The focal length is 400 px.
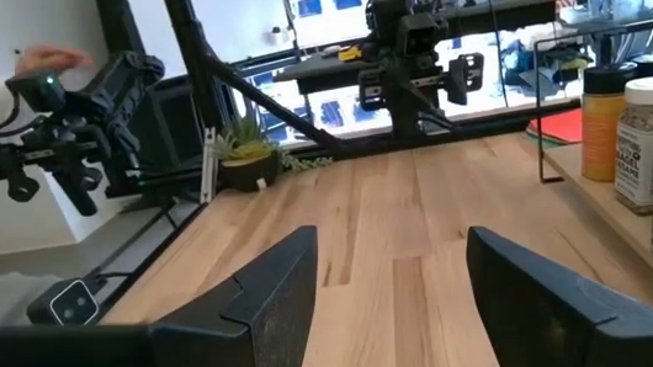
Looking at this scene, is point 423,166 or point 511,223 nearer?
point 511,223

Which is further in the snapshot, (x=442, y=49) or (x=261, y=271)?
(x=442, y=49)

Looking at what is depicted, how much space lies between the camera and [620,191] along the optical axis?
34.6 cm

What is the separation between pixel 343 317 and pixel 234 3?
3.278 meters

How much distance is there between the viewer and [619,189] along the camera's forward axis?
347 millimetres

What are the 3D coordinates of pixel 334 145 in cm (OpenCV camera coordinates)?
(1.7, -7.3, 77.5)

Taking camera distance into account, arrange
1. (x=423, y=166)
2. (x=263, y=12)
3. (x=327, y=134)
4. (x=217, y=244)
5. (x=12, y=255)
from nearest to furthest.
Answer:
1. (x=217, y=244)
2. (x=423, y=166)
3. (x=327, y=134)
4. (x=12, y=255)
5. (x=263, y=12)

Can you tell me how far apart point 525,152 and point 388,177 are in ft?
0.723

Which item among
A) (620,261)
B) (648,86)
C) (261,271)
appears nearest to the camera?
(261,271)

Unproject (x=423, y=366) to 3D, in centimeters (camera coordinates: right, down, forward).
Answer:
(7.1, 13.4, 29.0)

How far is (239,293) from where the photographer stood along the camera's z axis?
0.070 metres

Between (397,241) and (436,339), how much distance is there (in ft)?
0.506

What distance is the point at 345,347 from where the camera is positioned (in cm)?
32.7

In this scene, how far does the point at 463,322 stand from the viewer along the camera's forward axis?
32.1 cm

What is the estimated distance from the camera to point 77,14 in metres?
2.612

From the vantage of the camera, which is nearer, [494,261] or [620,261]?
[494,261]

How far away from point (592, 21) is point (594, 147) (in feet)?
7.320

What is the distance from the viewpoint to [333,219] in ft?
1.790

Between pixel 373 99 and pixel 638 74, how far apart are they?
0.304m

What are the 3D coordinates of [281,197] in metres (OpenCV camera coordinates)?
(-0.071, 0.023, 0.660)

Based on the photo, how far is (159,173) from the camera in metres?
0.884

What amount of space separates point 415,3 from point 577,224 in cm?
37.8

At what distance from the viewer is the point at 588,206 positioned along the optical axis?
0.431 metres
